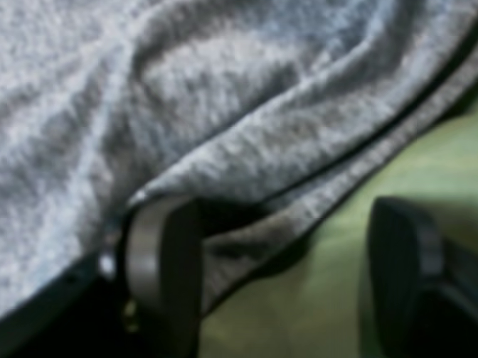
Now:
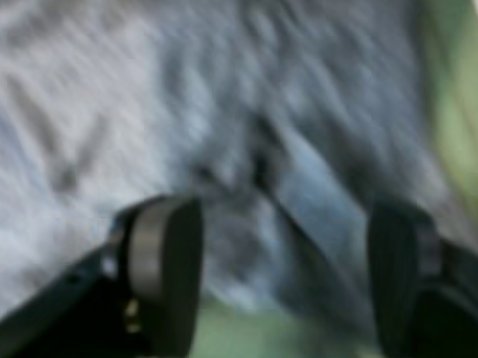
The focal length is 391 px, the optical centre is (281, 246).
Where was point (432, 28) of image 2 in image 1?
out of view
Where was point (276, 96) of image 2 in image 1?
out of view
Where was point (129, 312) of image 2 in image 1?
on the gripper
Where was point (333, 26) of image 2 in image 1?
out of view
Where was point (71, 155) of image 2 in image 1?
out of view
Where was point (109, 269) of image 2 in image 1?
on the gripper
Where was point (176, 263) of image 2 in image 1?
on the gripper
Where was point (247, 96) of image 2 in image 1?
out of view
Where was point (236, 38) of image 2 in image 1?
out of view
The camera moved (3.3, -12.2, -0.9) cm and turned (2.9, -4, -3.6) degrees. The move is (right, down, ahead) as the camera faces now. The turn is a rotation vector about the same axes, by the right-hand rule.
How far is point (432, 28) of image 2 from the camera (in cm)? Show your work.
In image 1: out of view, so can't triangulate
Depth ≈ 19.3 cm
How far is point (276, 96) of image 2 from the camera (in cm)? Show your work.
In image 1: out of view, so can't triangulate
Depth ≈ 18.7 cm
